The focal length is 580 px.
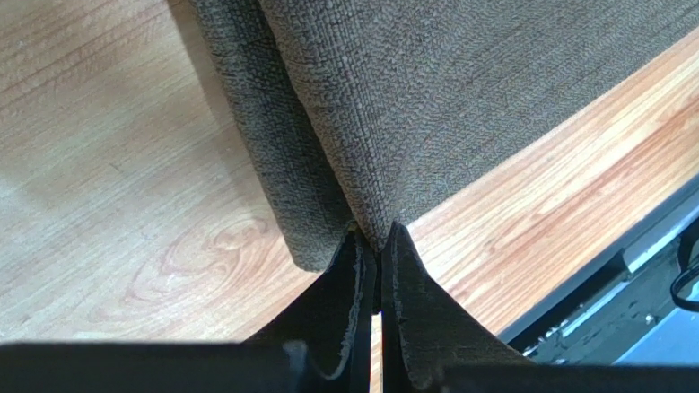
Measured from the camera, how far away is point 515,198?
23.0 centimetres

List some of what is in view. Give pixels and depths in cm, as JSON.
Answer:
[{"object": "napkin", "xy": [500, 12], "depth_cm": 15.8}, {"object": "table", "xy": [2, 105], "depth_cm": 11.2}]

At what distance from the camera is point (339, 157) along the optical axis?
0.143 m

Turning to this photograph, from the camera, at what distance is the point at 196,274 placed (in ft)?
0.539

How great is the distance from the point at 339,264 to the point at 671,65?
0.197m

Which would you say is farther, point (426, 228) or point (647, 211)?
point (647, 211)

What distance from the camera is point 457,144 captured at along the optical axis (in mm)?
173

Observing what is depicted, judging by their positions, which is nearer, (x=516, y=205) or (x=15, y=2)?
(x=15, y=2)

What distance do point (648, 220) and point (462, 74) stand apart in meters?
0.213

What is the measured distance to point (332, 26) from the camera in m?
0.130

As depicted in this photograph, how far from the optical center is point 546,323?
32.6 centimetres

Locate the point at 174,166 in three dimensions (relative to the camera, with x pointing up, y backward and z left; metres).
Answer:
(0.007, -0.140, 0.041)

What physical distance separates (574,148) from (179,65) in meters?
0.167

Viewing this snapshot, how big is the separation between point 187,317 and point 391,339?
10.8 cm

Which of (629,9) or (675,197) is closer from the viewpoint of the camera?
(629,9)

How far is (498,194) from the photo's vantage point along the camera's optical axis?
22.2 cm

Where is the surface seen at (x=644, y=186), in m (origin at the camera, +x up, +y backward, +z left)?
(0.005, -0.290, -0.151)

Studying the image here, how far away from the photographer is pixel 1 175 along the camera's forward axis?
0.121m
